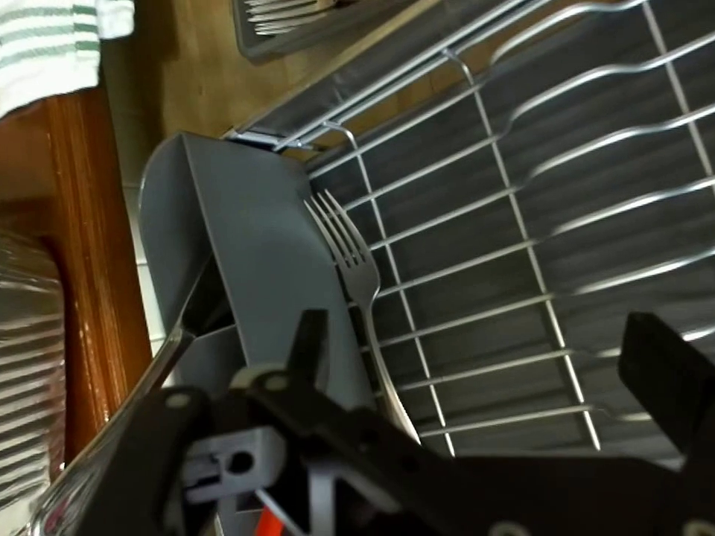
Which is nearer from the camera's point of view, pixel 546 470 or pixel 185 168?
pixel 546 470

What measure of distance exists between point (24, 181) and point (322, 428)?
365 millimetres

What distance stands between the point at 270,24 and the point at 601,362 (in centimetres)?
32.7

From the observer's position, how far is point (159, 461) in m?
0.090

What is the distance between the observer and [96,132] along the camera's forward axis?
35.7 centimetres

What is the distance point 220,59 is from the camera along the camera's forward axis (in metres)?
0.483

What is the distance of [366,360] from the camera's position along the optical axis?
1.225 ft

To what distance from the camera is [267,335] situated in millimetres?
294

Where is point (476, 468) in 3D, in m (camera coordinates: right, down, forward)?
(0.019, 0.032, 0.086)

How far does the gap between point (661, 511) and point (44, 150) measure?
0.392 m

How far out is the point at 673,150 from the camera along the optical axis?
10.82 inches

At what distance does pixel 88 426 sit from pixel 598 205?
1.094 feet

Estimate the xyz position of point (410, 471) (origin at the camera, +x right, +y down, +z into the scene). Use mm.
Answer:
(8, 31, 83)

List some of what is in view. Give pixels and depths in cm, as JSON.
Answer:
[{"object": "fork", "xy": [362, 286], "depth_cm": 36.2}]

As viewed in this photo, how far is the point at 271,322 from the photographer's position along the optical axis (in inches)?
11.81

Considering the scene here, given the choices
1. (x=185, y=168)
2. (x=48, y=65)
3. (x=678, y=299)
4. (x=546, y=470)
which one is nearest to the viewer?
(x=546, y=470)

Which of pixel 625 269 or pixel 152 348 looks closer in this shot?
pixel 625 269

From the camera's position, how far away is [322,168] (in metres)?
0.368
